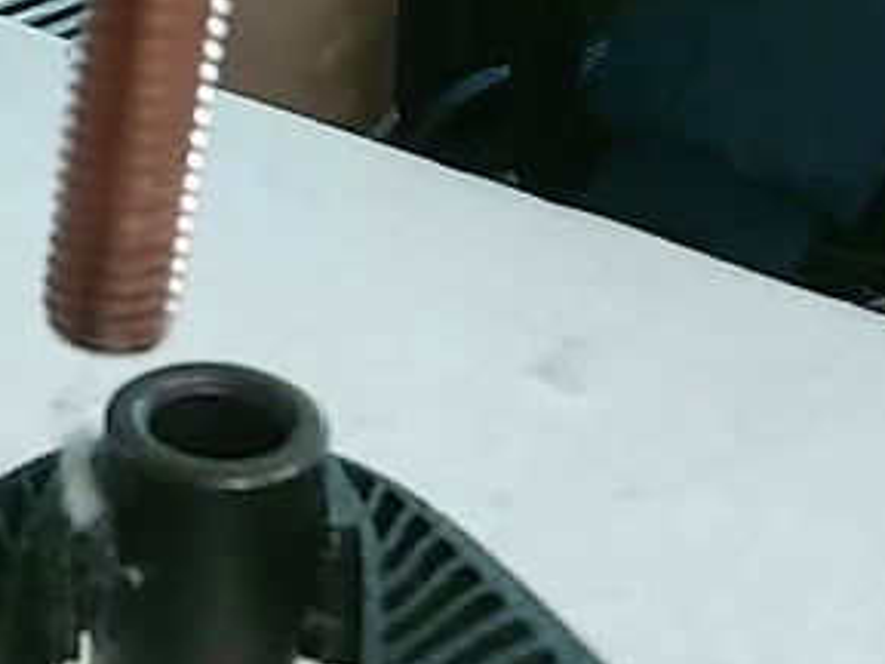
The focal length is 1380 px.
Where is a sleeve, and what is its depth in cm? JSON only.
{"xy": [210, 647], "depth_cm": 12.4}
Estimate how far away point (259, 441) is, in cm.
13.2
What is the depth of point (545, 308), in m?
0.429
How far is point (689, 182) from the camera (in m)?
0.500
